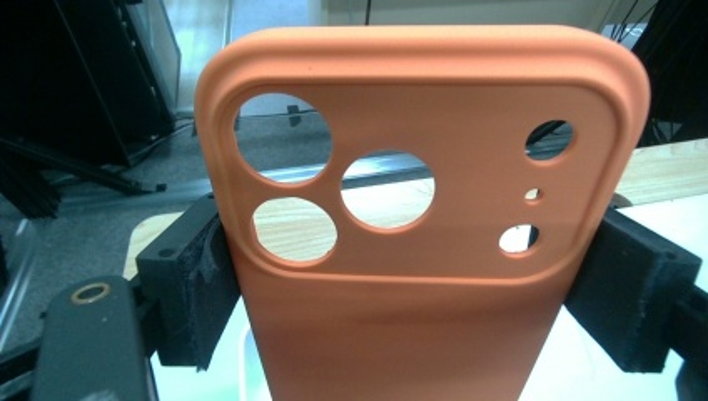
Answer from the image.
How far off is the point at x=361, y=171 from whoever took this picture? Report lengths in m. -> 1.336 metres
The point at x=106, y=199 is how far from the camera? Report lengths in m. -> 1.264 metres
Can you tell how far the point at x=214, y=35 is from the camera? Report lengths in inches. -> 83.6 inches
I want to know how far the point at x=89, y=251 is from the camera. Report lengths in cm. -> 112.7 centimetres
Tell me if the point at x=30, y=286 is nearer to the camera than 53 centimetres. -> No
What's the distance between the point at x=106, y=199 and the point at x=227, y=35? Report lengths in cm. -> 129.1 centimetres
